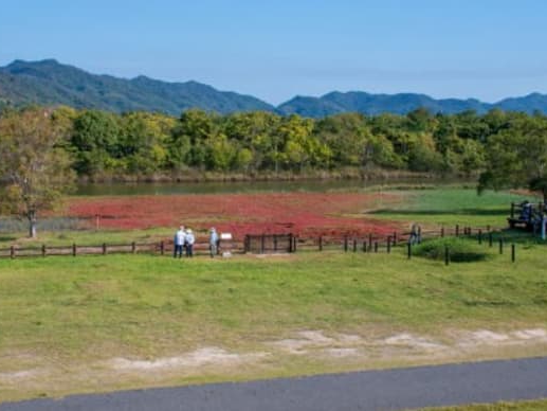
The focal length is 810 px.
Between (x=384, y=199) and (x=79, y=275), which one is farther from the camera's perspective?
(x=384, y=199)

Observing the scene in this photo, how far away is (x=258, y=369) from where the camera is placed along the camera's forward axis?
16.1m

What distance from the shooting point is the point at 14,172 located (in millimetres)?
45576

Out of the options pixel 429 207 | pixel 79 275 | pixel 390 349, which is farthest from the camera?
pixel 429 207

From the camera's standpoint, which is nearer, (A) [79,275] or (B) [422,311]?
(B) [422,311]

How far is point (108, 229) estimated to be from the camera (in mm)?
49683

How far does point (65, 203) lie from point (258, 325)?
1189 inches

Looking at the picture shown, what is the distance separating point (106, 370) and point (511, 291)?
14363 millimetres

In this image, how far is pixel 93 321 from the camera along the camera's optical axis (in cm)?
2078

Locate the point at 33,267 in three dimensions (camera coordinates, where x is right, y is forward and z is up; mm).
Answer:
(-9022, 30209, -2326)

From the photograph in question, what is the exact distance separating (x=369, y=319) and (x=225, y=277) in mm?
7823

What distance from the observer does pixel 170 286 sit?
26281 millimetres

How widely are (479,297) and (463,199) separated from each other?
56465mm

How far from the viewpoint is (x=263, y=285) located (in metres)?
26.3

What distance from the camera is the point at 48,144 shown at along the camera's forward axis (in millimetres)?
46468

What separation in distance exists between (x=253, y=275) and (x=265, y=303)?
4922 millimetres

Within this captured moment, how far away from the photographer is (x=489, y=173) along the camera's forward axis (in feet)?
203

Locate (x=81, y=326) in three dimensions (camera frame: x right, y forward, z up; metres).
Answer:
(-4.79, 20.13, -3.03)

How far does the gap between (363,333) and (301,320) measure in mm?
2028

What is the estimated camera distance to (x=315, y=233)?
152 ft

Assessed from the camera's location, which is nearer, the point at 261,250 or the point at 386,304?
the point at 386,304

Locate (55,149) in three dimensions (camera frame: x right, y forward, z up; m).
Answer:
(-13.12, 48.44, 3.34)

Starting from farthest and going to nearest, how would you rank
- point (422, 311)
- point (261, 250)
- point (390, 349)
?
1. point (261, 250)
2. point (422, 311)
3. point (390, 349)
